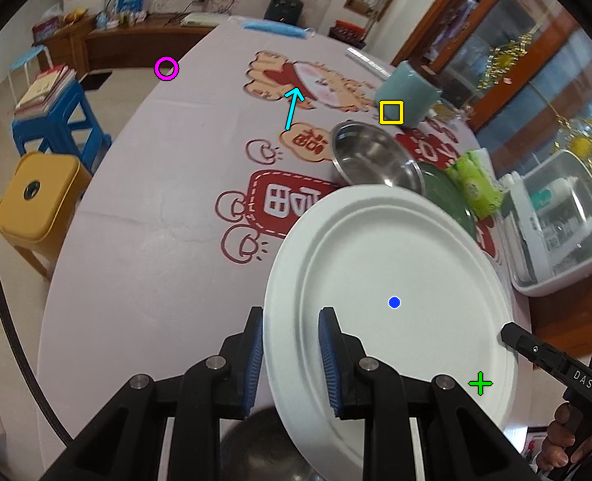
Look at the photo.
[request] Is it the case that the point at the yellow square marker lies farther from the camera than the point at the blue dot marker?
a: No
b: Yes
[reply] b
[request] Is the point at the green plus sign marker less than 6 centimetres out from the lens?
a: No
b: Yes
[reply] a
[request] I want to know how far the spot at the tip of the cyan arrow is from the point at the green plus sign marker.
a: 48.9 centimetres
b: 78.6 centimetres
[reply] a
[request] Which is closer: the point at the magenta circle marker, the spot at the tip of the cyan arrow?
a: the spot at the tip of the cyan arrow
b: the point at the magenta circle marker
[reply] a
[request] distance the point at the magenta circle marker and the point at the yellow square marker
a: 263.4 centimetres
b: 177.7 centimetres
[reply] b
